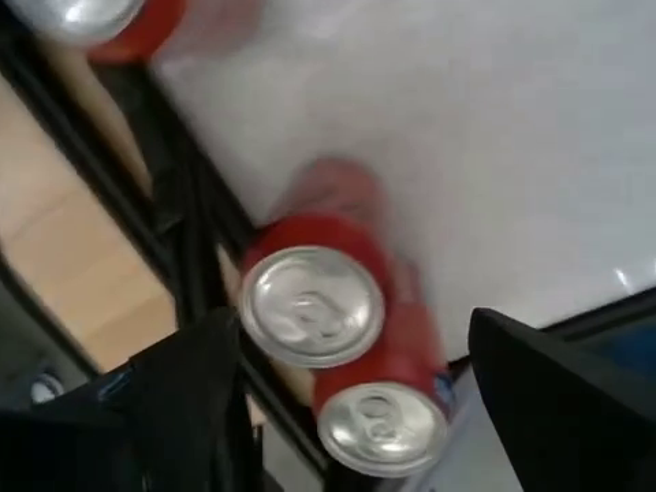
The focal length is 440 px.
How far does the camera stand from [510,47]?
9.55 inches

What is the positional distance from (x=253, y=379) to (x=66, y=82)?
23.4cm

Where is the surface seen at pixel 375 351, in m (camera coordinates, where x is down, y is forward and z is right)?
(0.046, 0.192, 0.020)

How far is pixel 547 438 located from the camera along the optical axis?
0.076m

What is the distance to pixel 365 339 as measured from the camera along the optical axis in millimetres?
167

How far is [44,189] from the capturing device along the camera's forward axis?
297 mm

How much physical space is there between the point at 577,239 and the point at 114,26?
0.278 m

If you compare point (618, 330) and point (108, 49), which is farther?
point (618, 330)

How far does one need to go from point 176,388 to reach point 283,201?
0.221m

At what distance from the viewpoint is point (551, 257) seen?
29.3 centimetres

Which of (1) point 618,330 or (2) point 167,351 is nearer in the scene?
(2) point 167,351

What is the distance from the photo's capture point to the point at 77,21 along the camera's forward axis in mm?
132

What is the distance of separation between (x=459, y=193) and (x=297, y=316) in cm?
15.7

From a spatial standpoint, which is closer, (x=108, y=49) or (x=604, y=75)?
(x=108, y=49)

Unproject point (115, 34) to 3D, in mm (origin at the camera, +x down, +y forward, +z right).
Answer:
(-68, 137, -68)

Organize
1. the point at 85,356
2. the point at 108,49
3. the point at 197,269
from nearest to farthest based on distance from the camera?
the point at 108,49, the point at 197,269, the point at 85,356

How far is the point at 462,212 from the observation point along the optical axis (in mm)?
284

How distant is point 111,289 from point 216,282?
5.77 inches

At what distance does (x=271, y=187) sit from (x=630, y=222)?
222 millimetres

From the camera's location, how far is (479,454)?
37.1 cm

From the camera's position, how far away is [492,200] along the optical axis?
27.9 cm

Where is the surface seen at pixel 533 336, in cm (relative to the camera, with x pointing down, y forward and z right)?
(1.7, 8.7, 3.9)

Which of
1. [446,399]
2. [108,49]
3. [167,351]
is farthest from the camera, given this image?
[446,399]
